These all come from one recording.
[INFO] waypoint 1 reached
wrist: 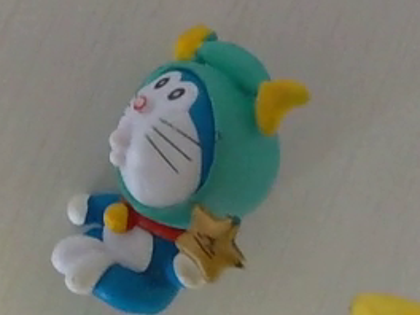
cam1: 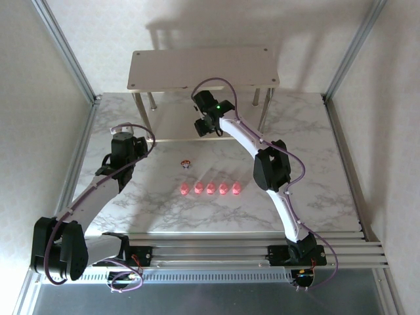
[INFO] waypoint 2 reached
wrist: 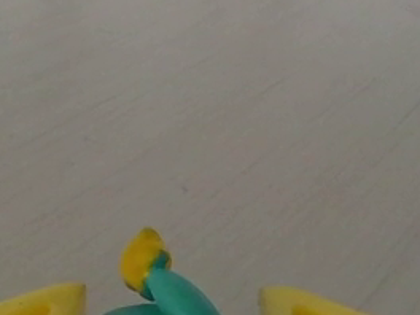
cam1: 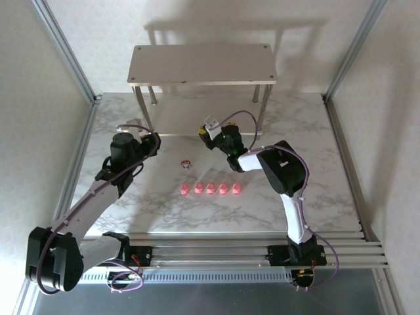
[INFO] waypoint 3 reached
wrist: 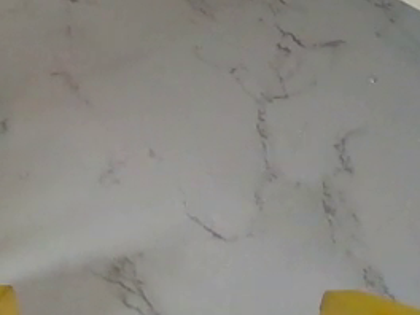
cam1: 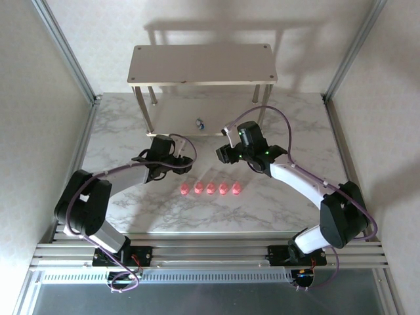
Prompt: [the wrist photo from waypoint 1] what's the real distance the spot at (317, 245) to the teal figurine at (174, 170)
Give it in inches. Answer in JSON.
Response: {"estimate_in": 1.5}

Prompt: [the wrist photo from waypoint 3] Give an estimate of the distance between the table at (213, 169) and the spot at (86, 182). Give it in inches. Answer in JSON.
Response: {"estimate_in": 2.1}

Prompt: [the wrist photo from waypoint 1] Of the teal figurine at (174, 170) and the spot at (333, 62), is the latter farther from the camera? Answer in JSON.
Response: {"estimate": true}

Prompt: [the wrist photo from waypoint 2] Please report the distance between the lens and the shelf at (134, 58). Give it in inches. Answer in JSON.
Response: {"estimate_in": 7.5}

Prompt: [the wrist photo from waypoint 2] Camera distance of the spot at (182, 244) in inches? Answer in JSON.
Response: {"estimate_in": 5.7}

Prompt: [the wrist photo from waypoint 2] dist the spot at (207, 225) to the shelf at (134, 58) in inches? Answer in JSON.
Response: {"estimate_in": 2.6}

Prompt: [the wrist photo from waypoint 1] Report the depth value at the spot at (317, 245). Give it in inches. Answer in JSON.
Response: {"estimate_in": 5.1}

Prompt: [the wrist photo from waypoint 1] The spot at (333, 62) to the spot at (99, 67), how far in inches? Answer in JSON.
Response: {"estimate_in": 1.9}

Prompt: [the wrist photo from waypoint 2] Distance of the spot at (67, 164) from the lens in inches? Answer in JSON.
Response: {"estimate_in": 6.0}

